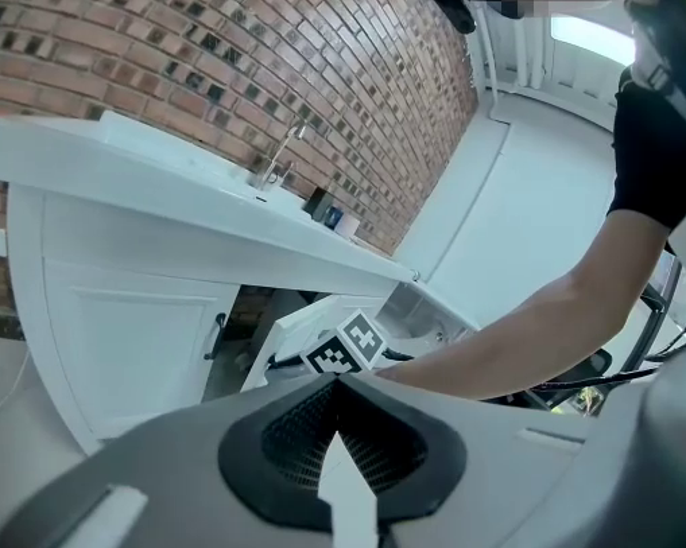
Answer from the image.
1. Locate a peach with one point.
I can't spot any peach.
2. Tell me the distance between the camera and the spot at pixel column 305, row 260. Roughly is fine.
38 cm
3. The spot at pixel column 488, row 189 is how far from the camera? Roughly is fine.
134 cm
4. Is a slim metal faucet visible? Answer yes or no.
yes
